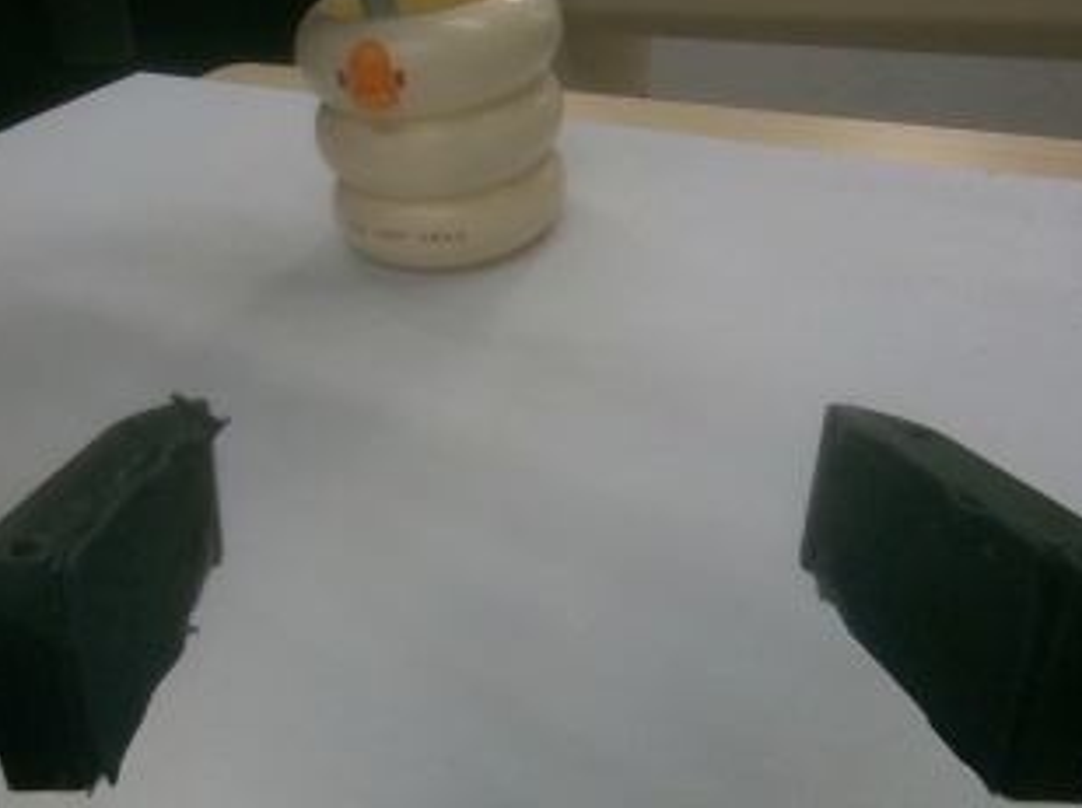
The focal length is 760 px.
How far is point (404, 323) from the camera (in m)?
0.295
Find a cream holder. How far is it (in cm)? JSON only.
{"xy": [432, 82], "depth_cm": 26.6}
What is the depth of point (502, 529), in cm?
21.2
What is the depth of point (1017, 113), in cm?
181.7
